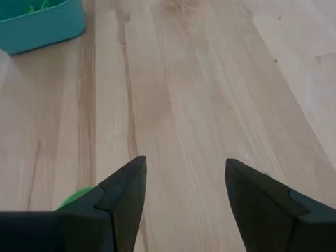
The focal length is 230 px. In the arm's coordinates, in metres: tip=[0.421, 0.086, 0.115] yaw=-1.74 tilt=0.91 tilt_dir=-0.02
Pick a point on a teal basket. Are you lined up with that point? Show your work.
Teal basket: at (30, 29)
Spot straight below the gripper: (201, 211)
Gap right in the picture ≈ -0.219 m
Gap up in the picture ≈ 0.241 m
Picture right, in the arm's axes = (cos(yaw), sin(yaw)) = (cos(-1.74), sin(-1.74)) = (-0.168, -0.986)
Picture up, in the arm's axes = (-sin(yaw), cos(yaw)) = (0.986, -0.168)
Move = gap right · picture right + gap up · picture up = -0.219 · (-0.168, -0.986) + 0.241 · (0.986, -0.168) = (0.274, 0.175) m
New position = tip + move = (0.421, 0.086) + (0.274, 0.175) = (0.695, 0.261) m
Length of the move = √(0.274² + 0.175²) = 0.325 m
Lined up (within 0.02 m)? 0.325 ≥ 0.02, so no
